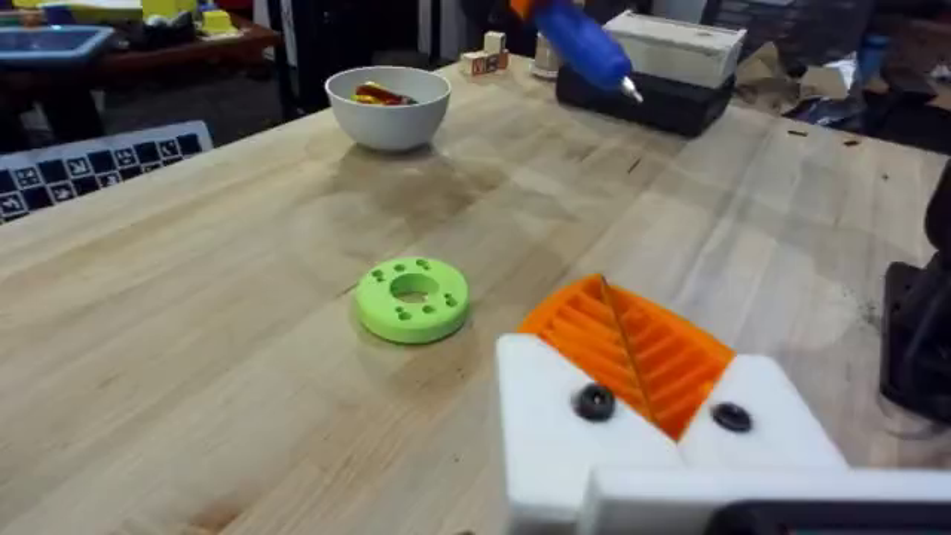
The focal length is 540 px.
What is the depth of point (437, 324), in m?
0.40
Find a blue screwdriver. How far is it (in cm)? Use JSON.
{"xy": [583, 48], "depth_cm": 51.0}
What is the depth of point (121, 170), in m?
1.37
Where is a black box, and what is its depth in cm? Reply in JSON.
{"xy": [654, 92], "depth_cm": 75.9}
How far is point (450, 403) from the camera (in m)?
0.36
